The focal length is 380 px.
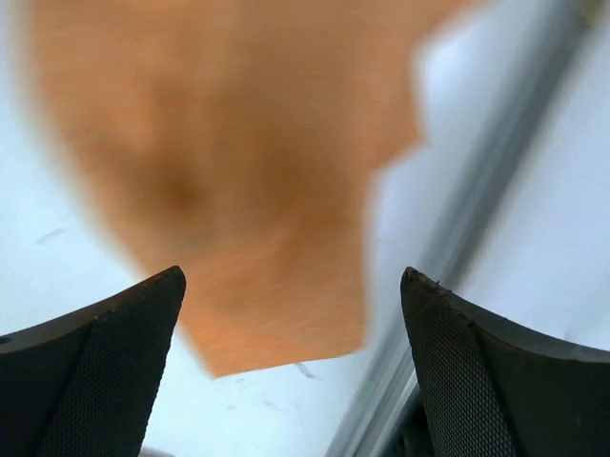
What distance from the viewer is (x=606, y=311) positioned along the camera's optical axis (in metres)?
0.39

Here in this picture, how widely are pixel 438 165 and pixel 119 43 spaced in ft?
0.83

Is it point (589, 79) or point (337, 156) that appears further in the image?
point (589, 79)

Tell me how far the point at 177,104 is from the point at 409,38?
0.580 ft

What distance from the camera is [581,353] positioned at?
0.220 feet

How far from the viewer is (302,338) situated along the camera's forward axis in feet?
0.97

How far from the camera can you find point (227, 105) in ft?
0.86

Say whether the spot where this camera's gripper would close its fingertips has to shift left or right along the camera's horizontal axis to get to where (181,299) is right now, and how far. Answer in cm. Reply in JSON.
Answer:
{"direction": "left", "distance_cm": 4.4}

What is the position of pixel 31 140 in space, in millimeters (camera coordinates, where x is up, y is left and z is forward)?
(63, 189, 256)

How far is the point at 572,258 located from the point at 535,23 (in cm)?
21.7

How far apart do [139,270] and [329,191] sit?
161 millimetres

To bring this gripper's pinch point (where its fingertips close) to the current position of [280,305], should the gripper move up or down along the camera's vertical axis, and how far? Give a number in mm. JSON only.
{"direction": "down", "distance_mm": 40}

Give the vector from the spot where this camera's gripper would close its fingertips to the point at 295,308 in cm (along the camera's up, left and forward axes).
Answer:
(-4.4, 0.1, 14.3)

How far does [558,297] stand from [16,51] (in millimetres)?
489

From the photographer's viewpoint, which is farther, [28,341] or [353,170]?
[353,170]

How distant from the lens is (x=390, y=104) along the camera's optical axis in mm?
292

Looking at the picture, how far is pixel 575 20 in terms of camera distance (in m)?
0.30

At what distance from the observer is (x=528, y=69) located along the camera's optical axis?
0.30 m

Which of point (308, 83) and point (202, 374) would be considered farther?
point (202, 374)

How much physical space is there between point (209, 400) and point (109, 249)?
0.17 metres

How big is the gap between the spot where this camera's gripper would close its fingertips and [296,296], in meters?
0.15

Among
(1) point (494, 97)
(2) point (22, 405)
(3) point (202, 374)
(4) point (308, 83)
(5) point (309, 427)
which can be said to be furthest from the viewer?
(5) point (309, 427)

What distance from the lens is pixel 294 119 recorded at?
268mm

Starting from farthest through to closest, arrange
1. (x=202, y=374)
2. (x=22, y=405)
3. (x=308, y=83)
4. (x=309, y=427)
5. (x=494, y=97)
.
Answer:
(x=309, y=427) > (x=202, y=374) > (x=494, y=97) > (x=308, y=83) > (x=22, y=405)

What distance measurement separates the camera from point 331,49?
25.9 cm

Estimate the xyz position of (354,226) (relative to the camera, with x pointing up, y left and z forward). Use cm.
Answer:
(0.5, -4.1, 31.2)

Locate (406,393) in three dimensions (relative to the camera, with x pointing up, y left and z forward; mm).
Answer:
(-164, -103, 378)
